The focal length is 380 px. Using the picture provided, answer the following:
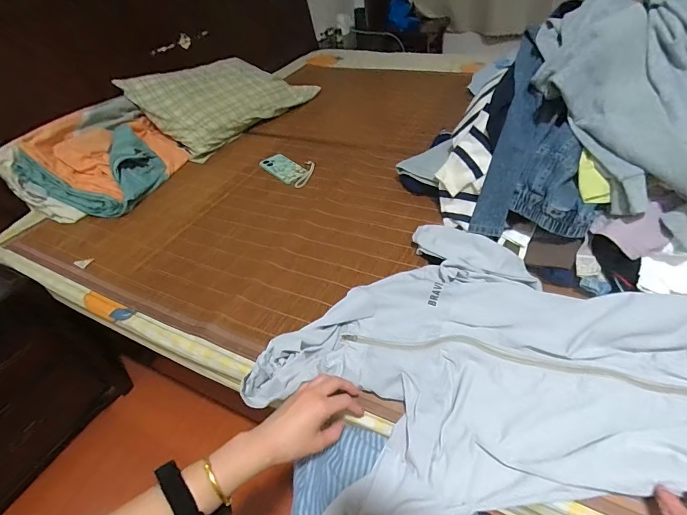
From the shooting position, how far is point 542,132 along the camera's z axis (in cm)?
65.8

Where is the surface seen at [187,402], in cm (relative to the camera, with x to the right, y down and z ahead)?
(-51.9, 48.6, 126.1)

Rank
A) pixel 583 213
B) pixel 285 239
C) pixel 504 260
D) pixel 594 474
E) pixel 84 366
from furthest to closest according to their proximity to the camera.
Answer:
pixel 84 366 > pixel 285 239 > pixel 504 260 > pixel 583 213 > pixel 594 474

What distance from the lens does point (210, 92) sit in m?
1.224

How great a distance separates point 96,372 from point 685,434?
125.5 centimetres

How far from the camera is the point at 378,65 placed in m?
1.673

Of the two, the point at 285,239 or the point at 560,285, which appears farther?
the point at 285,239

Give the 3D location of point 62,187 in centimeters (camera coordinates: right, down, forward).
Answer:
(-74.0, -18.3, 99.4)

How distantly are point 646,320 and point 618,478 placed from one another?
9.21 inches

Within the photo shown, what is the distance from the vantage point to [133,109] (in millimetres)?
1148

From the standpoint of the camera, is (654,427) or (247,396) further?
(247,396)

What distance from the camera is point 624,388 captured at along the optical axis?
0.505 meters

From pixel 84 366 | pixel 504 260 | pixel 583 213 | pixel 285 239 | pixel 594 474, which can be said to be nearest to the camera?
pixel 594 474

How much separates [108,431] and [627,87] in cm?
145.3

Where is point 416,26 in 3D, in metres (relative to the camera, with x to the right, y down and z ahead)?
(0.435, -1.370, 2.243)

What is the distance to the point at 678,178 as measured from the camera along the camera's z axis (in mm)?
525

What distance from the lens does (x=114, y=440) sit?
1111 millimetres

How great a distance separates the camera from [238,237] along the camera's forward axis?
2.843 ft

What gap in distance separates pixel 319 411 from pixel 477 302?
329 mm

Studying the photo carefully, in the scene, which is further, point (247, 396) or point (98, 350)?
point (98, 350)

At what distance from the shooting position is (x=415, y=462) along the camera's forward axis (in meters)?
0.459

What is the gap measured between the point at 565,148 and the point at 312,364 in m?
0.534

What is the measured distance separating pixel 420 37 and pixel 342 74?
3.027ft
